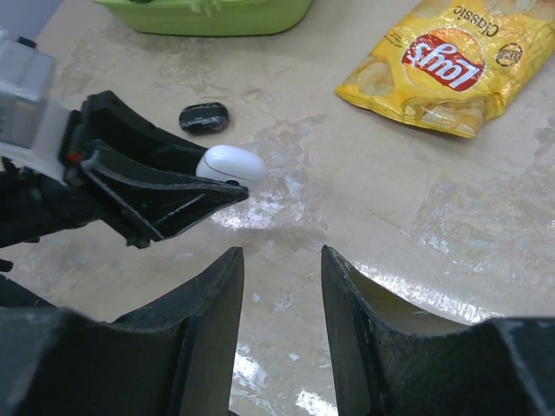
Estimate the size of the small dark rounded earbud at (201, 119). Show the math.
Physical size ≈ 6.6 cm
Edges: (178, 122), (229, 116)
Size in pixels = √((229 − 178)² + (122 − 116)²) = 51 px
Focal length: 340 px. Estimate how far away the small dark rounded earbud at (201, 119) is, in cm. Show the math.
Distance from the camera = focal length × physical size / size in pixels = 340 × 6.6 / 51 = 44.0 cm
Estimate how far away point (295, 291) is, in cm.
35.2
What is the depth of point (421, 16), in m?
0.395
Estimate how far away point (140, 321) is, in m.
0.067
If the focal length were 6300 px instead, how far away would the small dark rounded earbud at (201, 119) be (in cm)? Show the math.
Distance from the camera = focal length × physical size / size in pixels = 6300 × 6.6 / 51 = 815.3 cm
